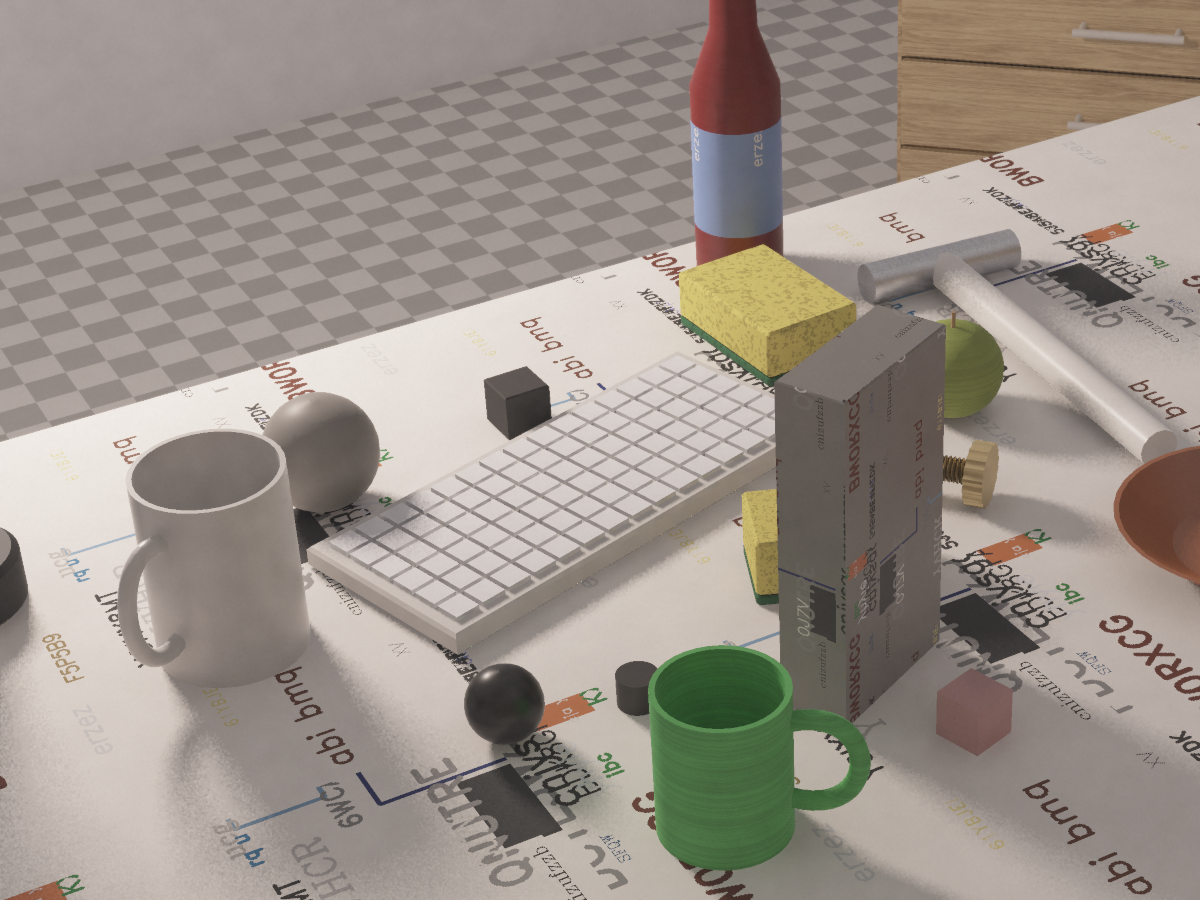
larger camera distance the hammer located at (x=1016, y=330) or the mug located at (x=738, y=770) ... The hammer
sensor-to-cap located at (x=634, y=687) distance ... 1.25 meters
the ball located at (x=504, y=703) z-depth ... 1.22 meters
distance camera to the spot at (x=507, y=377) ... 1.51 meters
